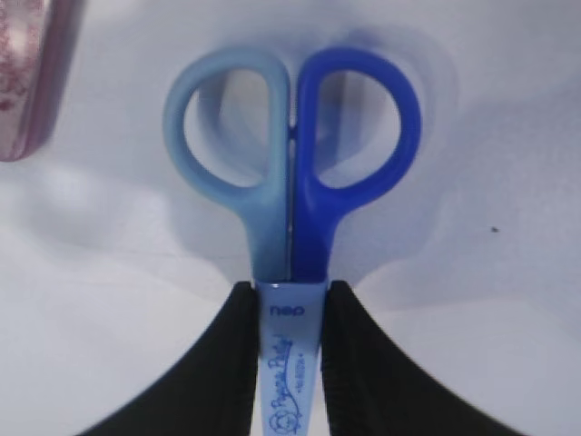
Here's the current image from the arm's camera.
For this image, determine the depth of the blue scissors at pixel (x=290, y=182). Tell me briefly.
It's 9.9 cm away.
